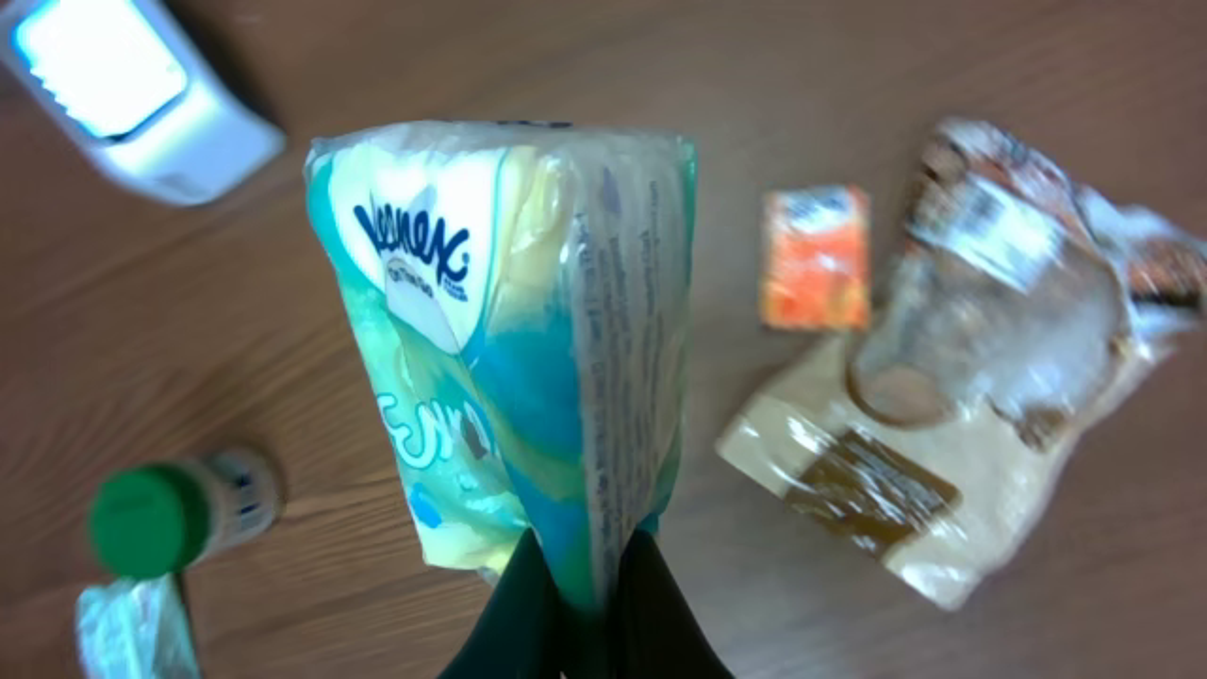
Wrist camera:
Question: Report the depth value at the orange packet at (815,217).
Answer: 32.3 centimeters.

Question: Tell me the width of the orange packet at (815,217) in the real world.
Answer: 5.0 centimeters.

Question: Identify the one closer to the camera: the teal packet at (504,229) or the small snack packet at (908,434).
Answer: The teal packet.

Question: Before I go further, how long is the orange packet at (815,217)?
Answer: 7.3 centimeters.

